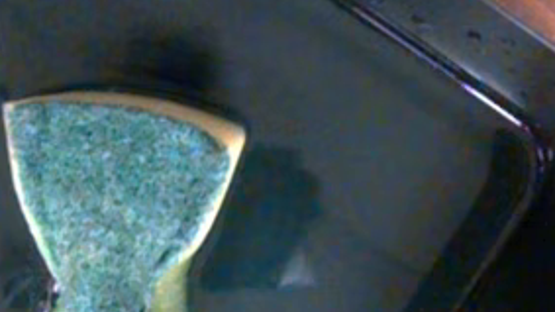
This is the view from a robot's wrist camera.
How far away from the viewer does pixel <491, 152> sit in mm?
177
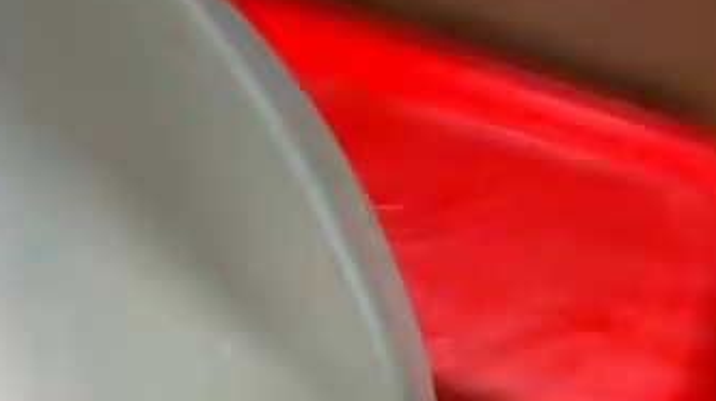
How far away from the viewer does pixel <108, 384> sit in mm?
135
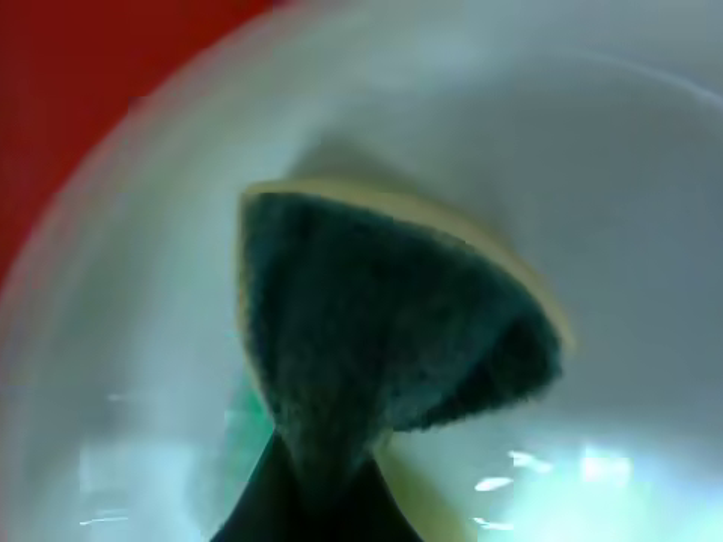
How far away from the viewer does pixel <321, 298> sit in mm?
94
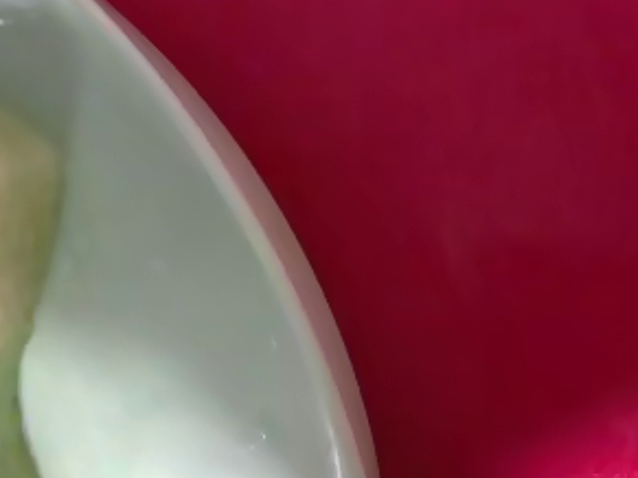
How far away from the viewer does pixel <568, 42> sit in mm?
77
